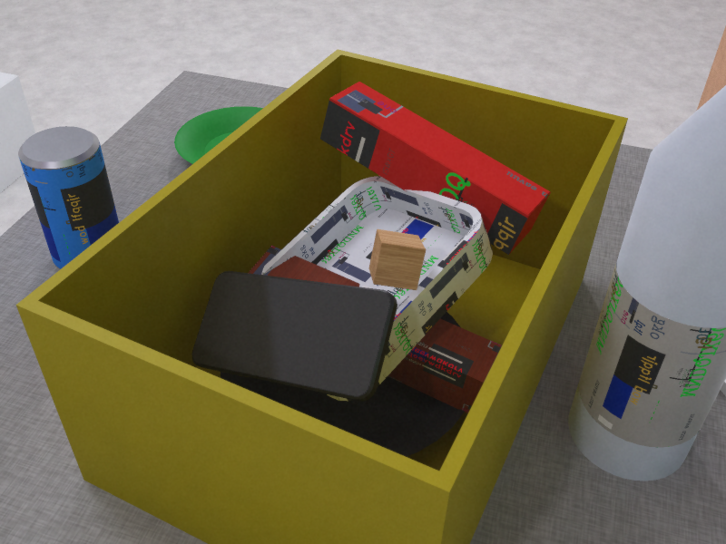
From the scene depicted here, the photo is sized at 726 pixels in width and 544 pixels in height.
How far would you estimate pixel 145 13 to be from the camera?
3123 mm

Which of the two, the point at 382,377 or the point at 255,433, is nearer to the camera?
the point at 255,433

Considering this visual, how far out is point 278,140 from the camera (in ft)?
2.021

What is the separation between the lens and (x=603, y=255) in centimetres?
73.3

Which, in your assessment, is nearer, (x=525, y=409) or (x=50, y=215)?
(x=525, y=409)

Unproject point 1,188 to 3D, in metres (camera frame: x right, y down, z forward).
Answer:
(-1.023, -0.237, 2.129)

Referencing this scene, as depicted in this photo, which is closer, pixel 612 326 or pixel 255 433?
pixel 255 433

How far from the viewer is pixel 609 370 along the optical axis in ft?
1.636

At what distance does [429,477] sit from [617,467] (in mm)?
252

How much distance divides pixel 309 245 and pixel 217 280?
3.46 inches

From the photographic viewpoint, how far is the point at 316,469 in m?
0.376

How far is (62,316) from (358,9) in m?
3.010

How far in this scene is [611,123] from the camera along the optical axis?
59.4 centimetres

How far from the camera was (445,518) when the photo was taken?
349 millimetres

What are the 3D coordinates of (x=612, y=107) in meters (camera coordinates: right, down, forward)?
(0.856, -0.566, 2.585)

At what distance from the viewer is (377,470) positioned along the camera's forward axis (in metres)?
0.351

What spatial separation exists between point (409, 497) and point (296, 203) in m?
0.379
